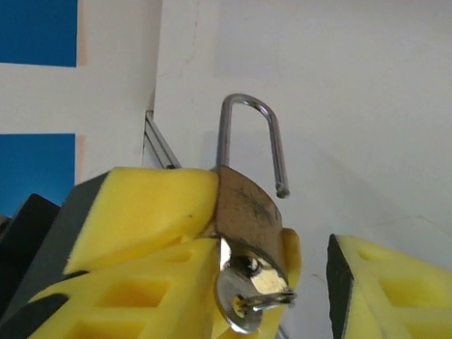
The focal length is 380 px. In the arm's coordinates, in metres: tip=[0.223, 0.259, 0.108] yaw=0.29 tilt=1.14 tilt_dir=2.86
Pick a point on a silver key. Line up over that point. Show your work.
Silver key: at (251, 284)
Going straight down, the gripper lands at: (273, 254)
Gap right in the picture ~ -0.008 m
Gap up in the picture ~ -0.009 m
Picture right, in the arm's axes = (cos(yaw), sin(yaw)) = (cos(0.29), sin(0.29)) = (0.958, 0.286)
Picture up, in the arm's axes = (-sin(yaw), cos(yaw)) = (-0.286, 0.958)
Move = gap right * picture right + gap up * picture up = -0.008 * (0.958, 0.286) + (-0.009) * (-0.286, 0.958) = (-0.005, -0.011) m
New position = tip + move = (0.223, 0.259) + (-0.005, -0.011) = (0.218, 0.248) m
Distance to move = sqrt((-0.005)**2 + (-0.011)**2) = 0.012 m
Lined up before the move (within 0.02 m)? 0.012 < 0.02, so yes
